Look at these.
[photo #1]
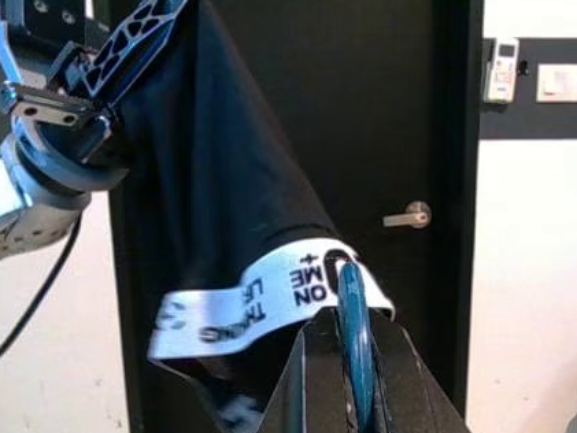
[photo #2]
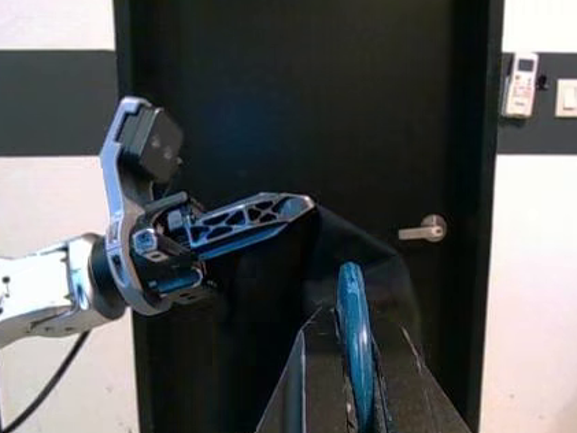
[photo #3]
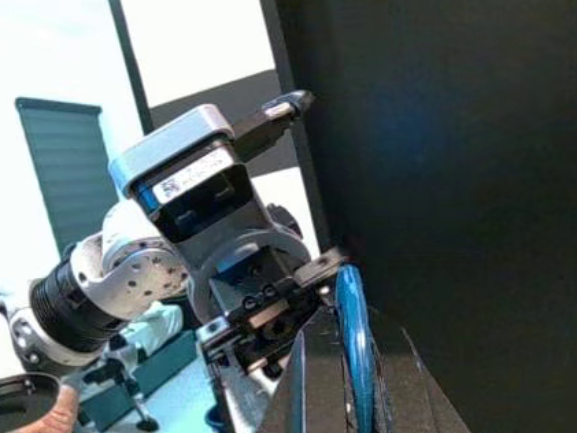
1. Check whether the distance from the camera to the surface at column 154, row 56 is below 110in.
yes
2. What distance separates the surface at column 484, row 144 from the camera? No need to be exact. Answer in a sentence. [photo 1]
The range from the camera to the surface at column 484, row 144 is 45in.
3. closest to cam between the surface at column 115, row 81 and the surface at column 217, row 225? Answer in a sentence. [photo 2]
When the surface at column 115, row 81 and the surface at column 217, row 225 are compared by distance to the camera, the closer is the surface at column 217, row 225.
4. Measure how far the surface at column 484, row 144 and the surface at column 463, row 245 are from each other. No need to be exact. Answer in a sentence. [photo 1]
The real-world distance between the surface at column 484, row 144 and the surface at column 463, row 245 is approximately 9in.
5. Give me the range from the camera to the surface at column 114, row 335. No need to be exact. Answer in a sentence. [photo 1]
The image puts the surface at column 114, row 335 at a depth of 46in.
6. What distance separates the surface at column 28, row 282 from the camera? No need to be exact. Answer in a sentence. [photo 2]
From the lens, the surface at column 28, row 282 is about 13in away.
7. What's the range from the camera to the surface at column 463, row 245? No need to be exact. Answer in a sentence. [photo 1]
The camera sees the surface at column 463, row 245 at a depth of 46in.
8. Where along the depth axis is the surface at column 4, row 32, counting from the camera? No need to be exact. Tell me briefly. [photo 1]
The surface at column 4, row 32 sits 12in from the camera.
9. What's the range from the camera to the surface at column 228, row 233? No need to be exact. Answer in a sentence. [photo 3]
The surface at column 228, row 233 appears at a camera distance of 10in.
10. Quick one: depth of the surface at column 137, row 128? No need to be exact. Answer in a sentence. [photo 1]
Looking through the camera, the surface at column 137, row 128 is about 11in away.
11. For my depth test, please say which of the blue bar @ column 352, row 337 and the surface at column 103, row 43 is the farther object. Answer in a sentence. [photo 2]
Comparing the surface at column 103, row 43 and the blue bar @ column 352, row 337, the more distant object is the surface at column 103, row 43.
